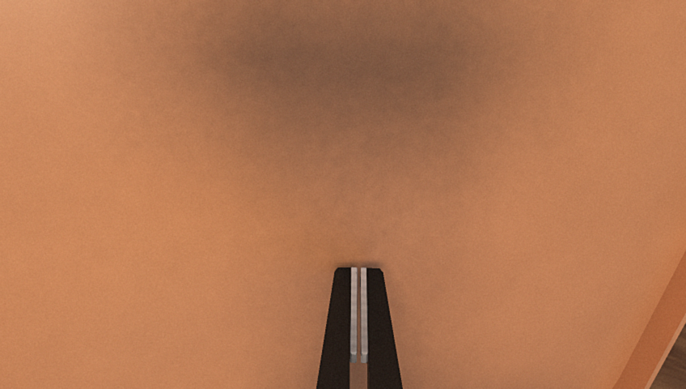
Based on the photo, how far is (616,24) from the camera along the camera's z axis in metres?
0.133

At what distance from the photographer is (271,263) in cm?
13.2

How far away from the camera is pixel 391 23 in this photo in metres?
0.115

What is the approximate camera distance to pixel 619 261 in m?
0.173

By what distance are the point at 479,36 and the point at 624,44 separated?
0.046 m

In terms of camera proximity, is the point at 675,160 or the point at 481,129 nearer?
the point at 481,129

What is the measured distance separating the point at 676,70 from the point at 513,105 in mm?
55

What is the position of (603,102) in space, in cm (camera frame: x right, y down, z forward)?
(7.5, -2.6, 14.3)

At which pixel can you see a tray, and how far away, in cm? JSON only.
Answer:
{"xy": [326, 160], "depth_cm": 12.4}

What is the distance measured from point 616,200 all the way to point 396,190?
7.9cm

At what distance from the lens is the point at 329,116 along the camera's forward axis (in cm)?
12.0

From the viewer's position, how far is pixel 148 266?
122 mm

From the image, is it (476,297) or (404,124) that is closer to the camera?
(404,124)

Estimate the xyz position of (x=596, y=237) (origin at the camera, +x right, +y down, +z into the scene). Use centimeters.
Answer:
(8.4, 1.4, 16.5)

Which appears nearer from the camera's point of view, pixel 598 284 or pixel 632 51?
pixel 632 51

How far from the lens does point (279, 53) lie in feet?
0.362

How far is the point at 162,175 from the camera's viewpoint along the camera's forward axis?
11.4 cm

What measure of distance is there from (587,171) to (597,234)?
0.026 metres
